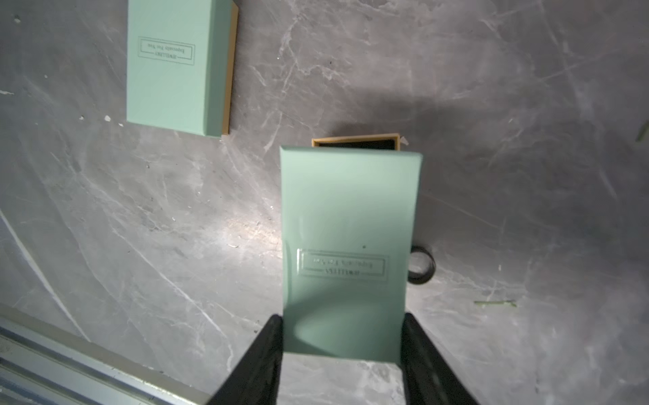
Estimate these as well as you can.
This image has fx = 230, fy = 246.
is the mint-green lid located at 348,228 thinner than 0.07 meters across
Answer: Yes
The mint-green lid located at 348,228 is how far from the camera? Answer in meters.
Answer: Approximately 0.081 meters
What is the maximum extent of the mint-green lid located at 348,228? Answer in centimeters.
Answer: Approximately 7.5 centimeters
